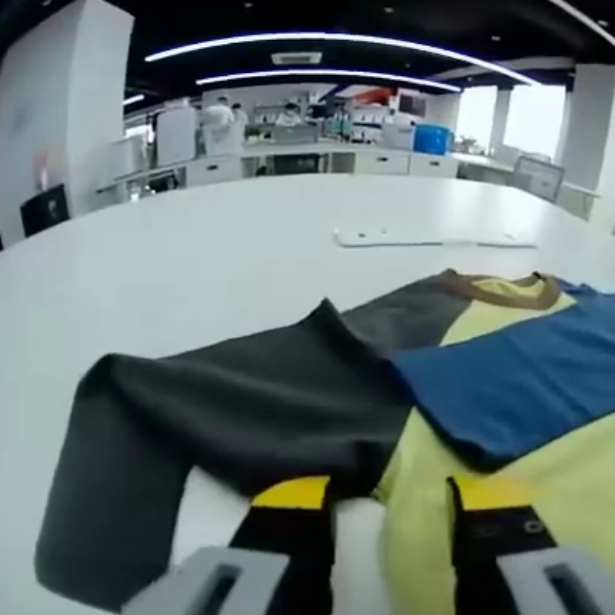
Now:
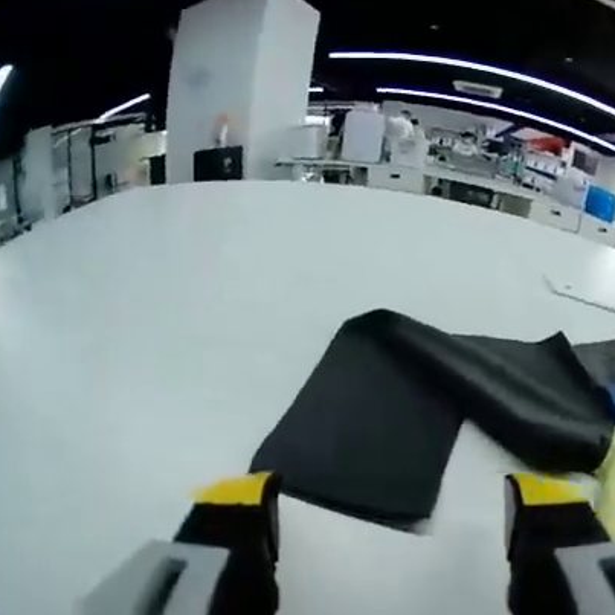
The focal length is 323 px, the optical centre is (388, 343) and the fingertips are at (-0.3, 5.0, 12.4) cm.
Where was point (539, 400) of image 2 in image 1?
[282, 414]
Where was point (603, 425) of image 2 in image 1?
[386, 416]
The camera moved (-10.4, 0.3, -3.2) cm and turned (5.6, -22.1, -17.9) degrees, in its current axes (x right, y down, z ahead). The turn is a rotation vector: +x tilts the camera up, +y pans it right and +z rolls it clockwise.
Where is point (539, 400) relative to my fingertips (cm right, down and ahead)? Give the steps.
Same point in image 1: (282, 414)
Lens distortion: too large to triangulate
Depth by eye ≈ 19.2 cm
Right of the camera ≈ 9.9 cm
Down from the camera ≈ 3.7 cm
From the fingertips = (right, down, depth) − fingertips = (9.9, 3.7, 19.2) − (-0.3, 5.0, 12.4) = (10.2, -1.3, 6.8) cm
Between the fingers? no
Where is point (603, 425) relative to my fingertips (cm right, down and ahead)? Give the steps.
Same point in image 1: (386, 416)
Lens distortion: too large to triangulate
Depth by eye ≈ 18.2 cm
Right of the camera ≈ 14.9 cm
Down from the camera ≈ 5.6 cm
From the fingertips = (right, down, depth) − fingertips = (14.9, 5.6, 18.2) − (-0.3, 5.0, 12.4) = (15.2, 0.6, 5.8) cm
Between the fingers? no
